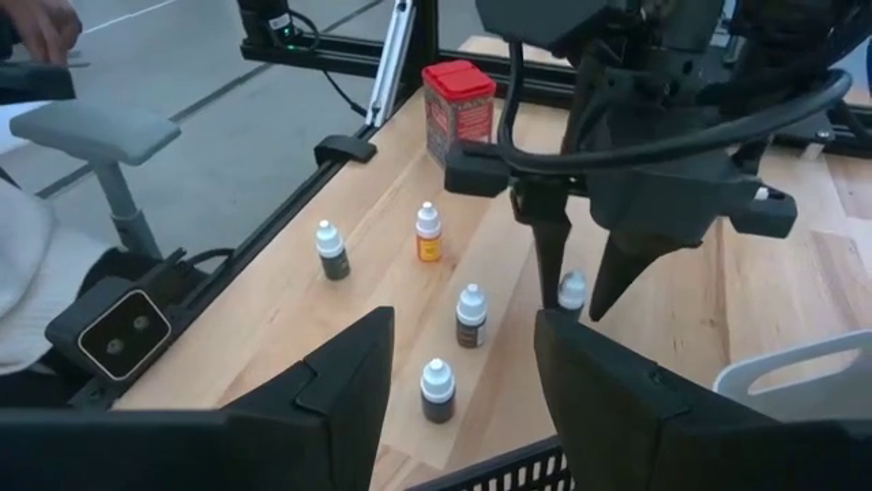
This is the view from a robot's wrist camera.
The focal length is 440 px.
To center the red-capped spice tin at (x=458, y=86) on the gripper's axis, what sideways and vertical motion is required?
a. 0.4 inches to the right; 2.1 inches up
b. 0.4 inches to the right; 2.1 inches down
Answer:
a
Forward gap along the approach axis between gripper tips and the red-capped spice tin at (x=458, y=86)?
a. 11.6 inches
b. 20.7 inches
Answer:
a
